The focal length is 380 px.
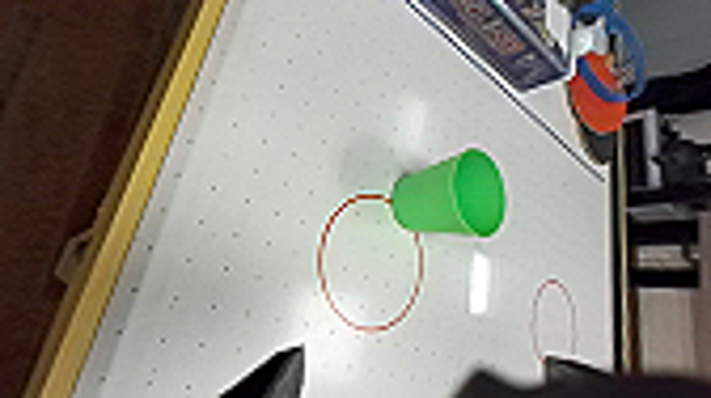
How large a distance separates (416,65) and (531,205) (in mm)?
278

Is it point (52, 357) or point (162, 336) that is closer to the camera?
point (52, 357)

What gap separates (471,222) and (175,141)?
26.4 centimetres

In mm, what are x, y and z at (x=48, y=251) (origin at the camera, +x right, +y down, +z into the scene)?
(-652, 112, 816)

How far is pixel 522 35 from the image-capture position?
47.0cm

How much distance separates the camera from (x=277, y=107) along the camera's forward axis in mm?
317

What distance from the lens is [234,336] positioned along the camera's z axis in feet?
0.892

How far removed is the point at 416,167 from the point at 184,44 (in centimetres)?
24.6

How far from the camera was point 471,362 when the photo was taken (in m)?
0.427

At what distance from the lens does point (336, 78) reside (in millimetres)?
360

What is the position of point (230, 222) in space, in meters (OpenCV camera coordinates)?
(-0.091, 0.017, 0.281)

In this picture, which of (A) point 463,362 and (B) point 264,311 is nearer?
(B) point 264,311

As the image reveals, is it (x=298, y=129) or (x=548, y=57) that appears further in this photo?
(x=548, y=57)

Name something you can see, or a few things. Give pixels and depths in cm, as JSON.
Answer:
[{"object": "green bowl", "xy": [450, 192], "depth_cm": 31.0}]

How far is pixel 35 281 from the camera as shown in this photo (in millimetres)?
797

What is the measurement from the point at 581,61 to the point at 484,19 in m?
0.333

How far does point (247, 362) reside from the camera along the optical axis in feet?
0.903

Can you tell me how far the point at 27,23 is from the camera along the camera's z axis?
852 mm
